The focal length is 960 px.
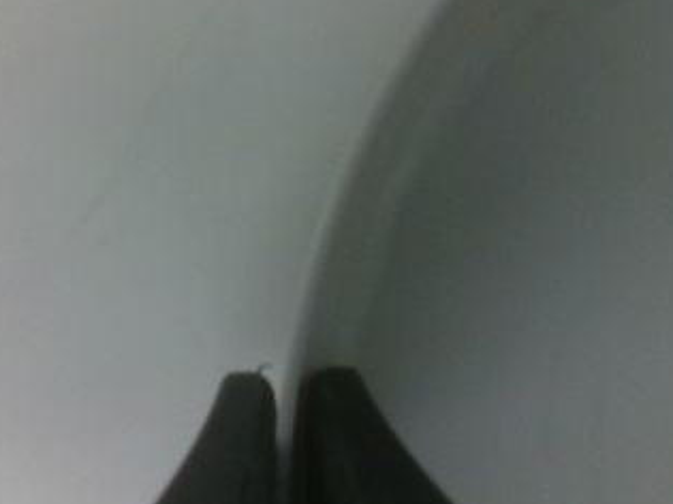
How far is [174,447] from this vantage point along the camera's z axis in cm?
13.7

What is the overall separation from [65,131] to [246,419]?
0.144ft

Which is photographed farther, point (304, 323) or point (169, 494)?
point (304, 323)

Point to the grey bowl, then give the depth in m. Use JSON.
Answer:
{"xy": [646, 203], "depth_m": 0.124}

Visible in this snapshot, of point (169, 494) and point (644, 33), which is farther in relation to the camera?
point (644, 33)

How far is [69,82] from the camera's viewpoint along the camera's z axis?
117mm

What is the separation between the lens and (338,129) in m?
0.121

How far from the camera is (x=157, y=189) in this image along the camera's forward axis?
0.404 feet

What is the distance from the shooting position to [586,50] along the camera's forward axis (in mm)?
118

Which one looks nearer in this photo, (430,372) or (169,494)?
(169,494)

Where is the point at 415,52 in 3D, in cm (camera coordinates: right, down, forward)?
(1.0, -2.5, 11.9)

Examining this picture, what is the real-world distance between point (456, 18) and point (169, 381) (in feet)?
0.203

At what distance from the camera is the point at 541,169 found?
0.399 ft

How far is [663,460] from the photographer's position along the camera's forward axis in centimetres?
13.5

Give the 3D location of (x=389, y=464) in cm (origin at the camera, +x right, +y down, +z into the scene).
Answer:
(0.5, 2.0, 9.4)

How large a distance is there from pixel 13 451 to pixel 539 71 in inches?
3.44

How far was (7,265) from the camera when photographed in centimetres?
12.5
